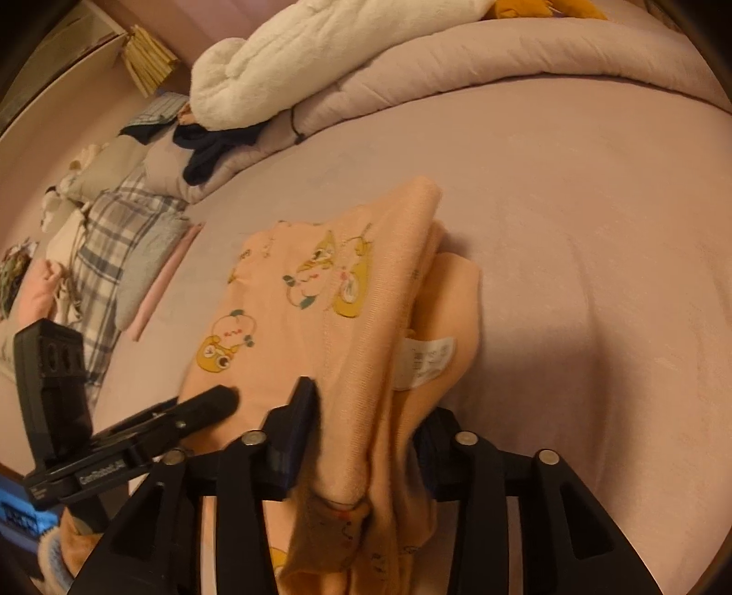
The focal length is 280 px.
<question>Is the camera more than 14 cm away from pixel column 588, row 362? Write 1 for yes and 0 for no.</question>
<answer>0</answer>
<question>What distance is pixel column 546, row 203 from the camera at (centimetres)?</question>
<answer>12.0 cm</answer>
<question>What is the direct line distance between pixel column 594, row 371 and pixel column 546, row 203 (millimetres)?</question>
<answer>91 mm</answer>
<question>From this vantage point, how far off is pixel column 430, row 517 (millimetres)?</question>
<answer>76 mm</answer>
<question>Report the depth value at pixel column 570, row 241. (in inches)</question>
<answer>4.1 in</answer>
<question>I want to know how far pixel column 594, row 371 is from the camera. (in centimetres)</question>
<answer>7.8 cm</answer>
